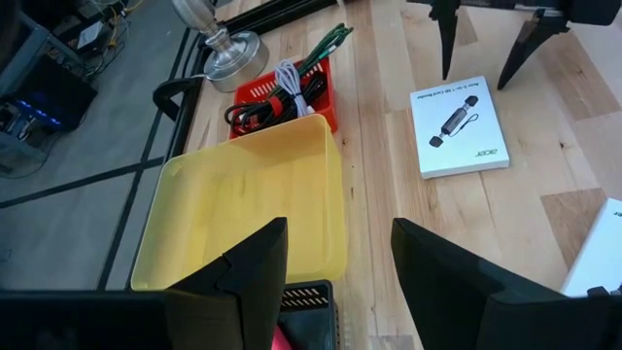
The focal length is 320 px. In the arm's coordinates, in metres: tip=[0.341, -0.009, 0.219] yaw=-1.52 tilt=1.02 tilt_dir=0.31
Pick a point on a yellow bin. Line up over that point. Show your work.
Yellow bin: at (266, 176)
Spot straight below the gripper: (424, 335)
Error right in the image ≈ -0.174 m
Error up in the image ≈ 0.214 m
Image right, in the arm's axes = (cos(yaw), sin(yaw)) = (cos(-1.52), sin(-1.52)) = (0.051, -0.999)
Image up, in the arm's axes = (-sin(yaw), cos(yaw)) = (0.999, 0.051)
Move = error right · image right + error up · image up = -0.174 · (0.051, -0.999) + 0.214 · (0.999, 0.051) = (0.205, 0.185) m
Target = tip + move = (0.341, -0.009) + (0.205, 0.185) = (0.546, 0.176) m
Length of the move = √(0.205² + 0.185²) = 0.276 m
Lined up before moving (within 0.02 m)? 0.276 ≥ 0.02, so no
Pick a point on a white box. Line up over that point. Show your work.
White box: at (461, 144)
Spot straight below the gripper: (424, 335)
Error right in the image ≈ 0.075 m
Error up in the image ≈ 0.173 m
Image right, in the arm's axes = (cos(yaw), sin(yaw)) = (cos(-1.52), sin(-1.52)) = (0.051, -0.999)
Image up, in the arm's axes = (-sin(yaw), cos(yaw)) = (0.999, 0.051)
Move = error right · image right + error up · image up = 0.075 · (0.051, -0.999) + 0.173 · (0.999, 0.051) = (0.177, -0.066) m
Target = tip + move = (0.341, -0.009) + (0.177, -0.066) = (0.518, -0.075) m
Length of the move = √(0.177² + (-0.066)²) = 0.189 m
Lined up before moving (within 0.02 m)? 0.189 ≥ 0.02, so no
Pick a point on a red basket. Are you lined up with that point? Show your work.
Red basket: at (251, 92)
Spot straight below the gripper: (424, 335)
Error right in the image ≈ -0.186 m
Error up in the image ≈ 0.344 m
Image right, in the arm's axes = (cos(yaw), sin(yaw)) = (cos(-1.52), sin(-1.52)) = (0.051, -0.999)
Image up, in the arm's axes = (-sin(yaw), cos(yaw)) = (0.999, 0.051)
Move = error right · image right + error up · image up = -0.186 · (0.051, -0.999) + 0.344 · (0.999, 0.051) = (0.334, 0.203) m
Target = tip + move = (0.341, -0.009) + (0.334, 0.203) = (0.675, 0.194) m
Length of the move = √(0.334² + 0.203²) = 0.391 m
Lined up (within 0.02 m)? 0.391 ≥ 0.02, so no
